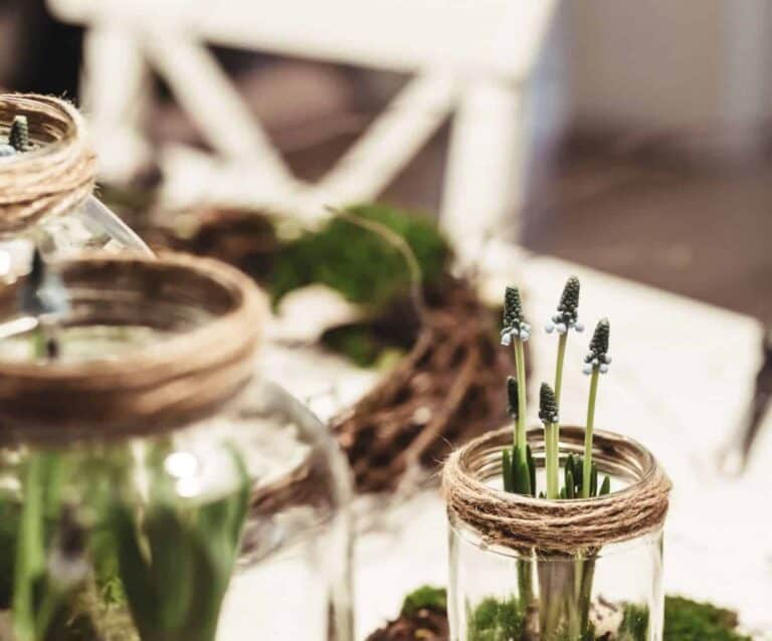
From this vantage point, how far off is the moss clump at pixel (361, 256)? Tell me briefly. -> Somewhere near 142.4 cm.
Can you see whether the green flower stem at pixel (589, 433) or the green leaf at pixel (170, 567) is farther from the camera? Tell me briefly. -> The green flower stem is further away.
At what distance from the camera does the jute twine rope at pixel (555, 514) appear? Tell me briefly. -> About 82.0 cm.
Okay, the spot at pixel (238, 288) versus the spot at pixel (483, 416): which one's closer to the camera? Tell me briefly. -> The spot at pixel (238, 288) is nearer.
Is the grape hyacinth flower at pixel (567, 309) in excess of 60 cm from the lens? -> yes
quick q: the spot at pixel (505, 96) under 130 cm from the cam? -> no
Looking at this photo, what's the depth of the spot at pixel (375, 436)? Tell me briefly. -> Looks like 113.0 cm.
